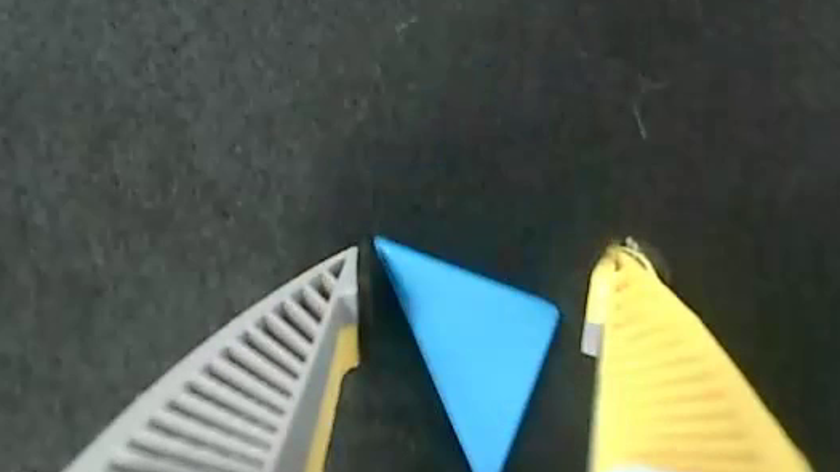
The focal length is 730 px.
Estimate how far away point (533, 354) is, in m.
0.125
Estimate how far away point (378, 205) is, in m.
0.127
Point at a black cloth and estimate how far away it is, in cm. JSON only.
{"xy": [229, 28], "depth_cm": 12.5}
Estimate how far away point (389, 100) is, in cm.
12.6
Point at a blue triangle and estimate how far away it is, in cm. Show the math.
Pixel: (472, 367)
Endpoints: (427, 369), (559, 312)
Apparent size = sqrt((559 - 427)^2 + (369 - 312)^2) = 144 px
Real size ≈ 2.5 cm
Distance = focal length * real size / apparent size = 730 * 2.5 / 144 = 12.7 cm
